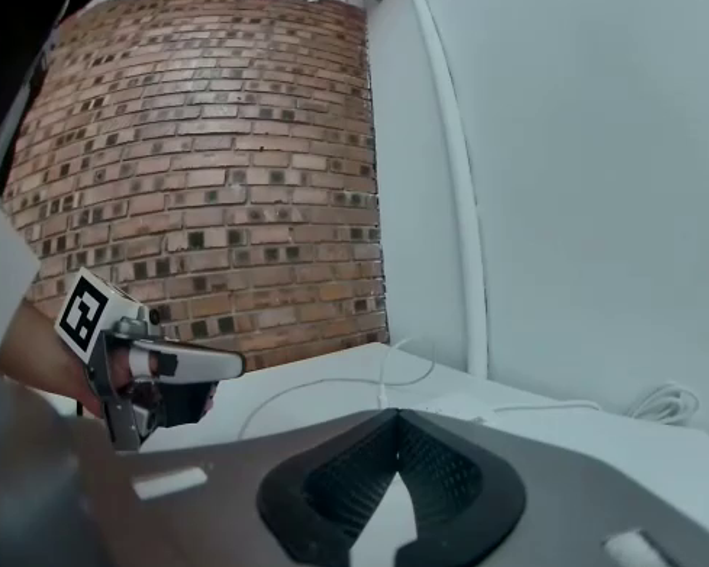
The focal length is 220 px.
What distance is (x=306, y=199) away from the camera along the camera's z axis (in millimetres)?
685

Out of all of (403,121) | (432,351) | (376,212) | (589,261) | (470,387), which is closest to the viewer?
(589,261)

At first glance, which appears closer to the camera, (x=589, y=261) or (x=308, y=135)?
(x=589, y=261)

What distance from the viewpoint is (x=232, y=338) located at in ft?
1.966

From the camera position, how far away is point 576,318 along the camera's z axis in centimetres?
21.6

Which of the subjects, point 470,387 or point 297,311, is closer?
point 470,387

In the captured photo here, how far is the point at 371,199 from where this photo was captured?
76.3cm

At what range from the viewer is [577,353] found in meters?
0.210

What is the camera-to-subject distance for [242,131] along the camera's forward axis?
0.614 m

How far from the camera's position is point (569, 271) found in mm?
227

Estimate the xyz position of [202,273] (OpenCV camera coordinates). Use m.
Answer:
(-0.428, -0.034, 0.580)

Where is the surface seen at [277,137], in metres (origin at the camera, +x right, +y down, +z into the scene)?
(-0.262, -0.471, 0.653)

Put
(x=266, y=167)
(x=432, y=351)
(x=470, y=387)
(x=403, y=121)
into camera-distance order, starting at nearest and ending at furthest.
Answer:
(x=470, y=387), (x=432, y=351), (x=403, y=121), (x=266, y=167)

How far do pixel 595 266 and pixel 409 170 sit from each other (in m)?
0.517

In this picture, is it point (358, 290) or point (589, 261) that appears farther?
point (358, 290)

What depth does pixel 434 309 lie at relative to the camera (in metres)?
0.519

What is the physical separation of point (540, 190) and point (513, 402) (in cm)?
34.9

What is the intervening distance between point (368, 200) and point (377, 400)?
64.3 centimetres

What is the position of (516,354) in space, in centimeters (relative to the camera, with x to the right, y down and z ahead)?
(28.8, 12.6, 31.1)

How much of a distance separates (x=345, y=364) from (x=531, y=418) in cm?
43.8

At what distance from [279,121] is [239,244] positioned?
1.406 feet

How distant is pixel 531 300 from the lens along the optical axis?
288 millimetres

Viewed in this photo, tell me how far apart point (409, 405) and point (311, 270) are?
488mm
